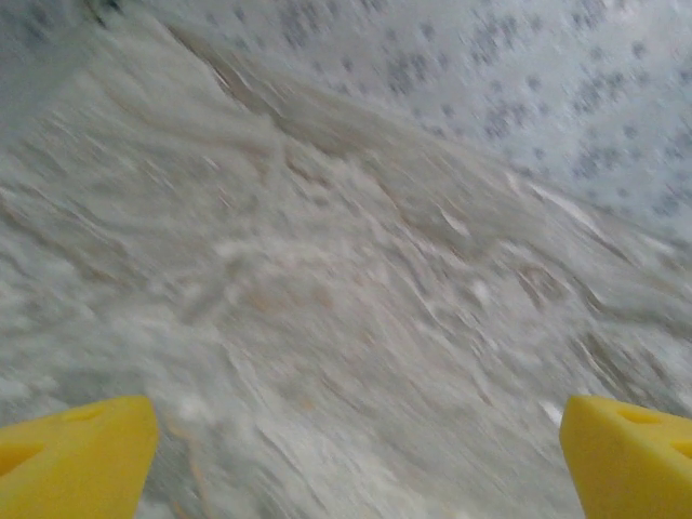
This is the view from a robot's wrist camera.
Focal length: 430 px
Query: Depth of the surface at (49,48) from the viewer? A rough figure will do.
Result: about 14 inches
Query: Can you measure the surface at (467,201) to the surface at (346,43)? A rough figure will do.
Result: about 8 inches
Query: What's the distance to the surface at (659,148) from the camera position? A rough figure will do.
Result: about 17 inches
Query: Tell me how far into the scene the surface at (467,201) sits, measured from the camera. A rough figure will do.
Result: about 16 inches
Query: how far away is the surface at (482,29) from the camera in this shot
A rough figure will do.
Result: about 15 inches
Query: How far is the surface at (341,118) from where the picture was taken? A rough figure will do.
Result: about 16 inches
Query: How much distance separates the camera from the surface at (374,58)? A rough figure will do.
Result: about 17 inches
